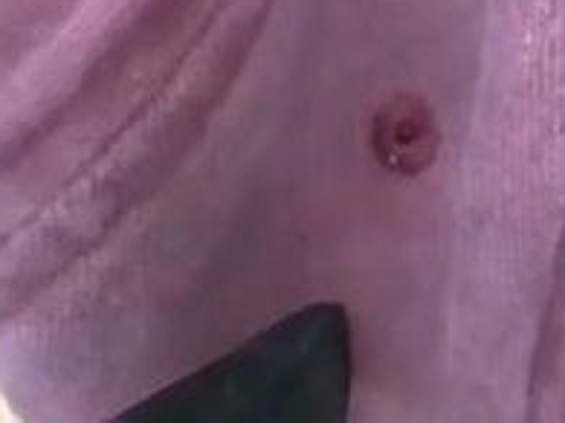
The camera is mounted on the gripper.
Prompt: What's the distance to the surface at (354,111) from the camera position?
A. 18.7 cm B. 10.6 cm
Response: B

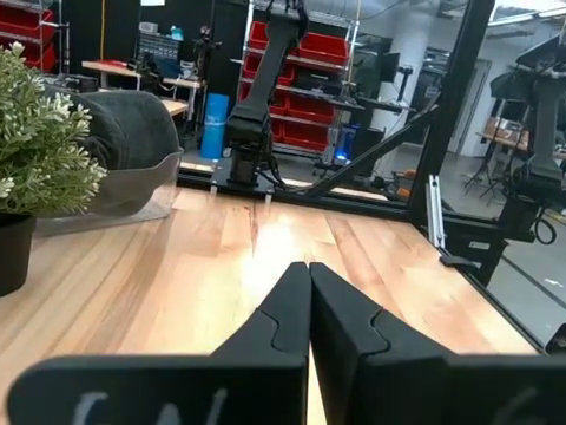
Prompt: What's the distance to the surface at (541,214) from the camera position?
A. 130.0 cm B. 84.3 cm
Response: B

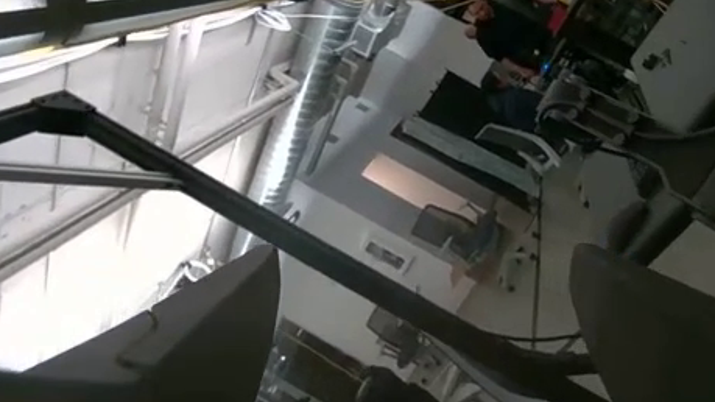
Prompt: What's the distance to the surface at (675,370) from the camera position?
A. 3.3 cm B. 7.3 cm C. 4.9 cm D. 10.9 cm
Response: B

